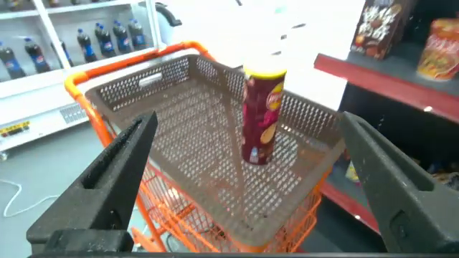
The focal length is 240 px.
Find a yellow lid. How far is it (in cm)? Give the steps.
Pixel: (265, 67)
Opposite edges: (243, 68), (284, 66)
Size in the image = √((284 - 243)² + (68 - 66)²) = 41 px
Real size ≈ 6.5 cm
Distance from the camera = focal length × real size / size in the image = 240 × 6.5 / 41 = 38.0 cm
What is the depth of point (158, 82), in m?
0.696
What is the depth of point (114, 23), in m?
1.684
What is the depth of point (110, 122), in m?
0.516
